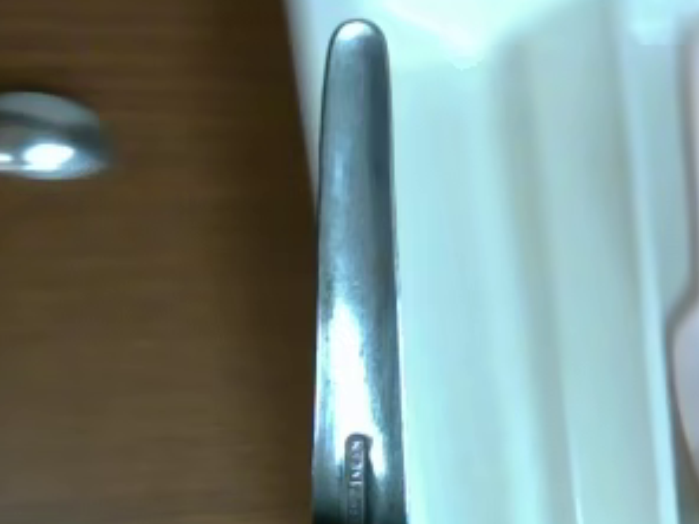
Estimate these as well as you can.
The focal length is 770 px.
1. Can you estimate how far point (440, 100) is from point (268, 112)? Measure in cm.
Around 5.9 centimeters
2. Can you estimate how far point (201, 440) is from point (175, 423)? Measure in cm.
Around 1.1 centimeters
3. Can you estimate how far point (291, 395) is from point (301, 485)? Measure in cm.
Around 3.3 centimeters
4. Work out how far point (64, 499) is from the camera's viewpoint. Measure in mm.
Around 269 millimeters
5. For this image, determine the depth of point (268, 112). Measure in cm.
Around 26.9 centimeters
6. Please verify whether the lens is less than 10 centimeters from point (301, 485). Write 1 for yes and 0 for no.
0
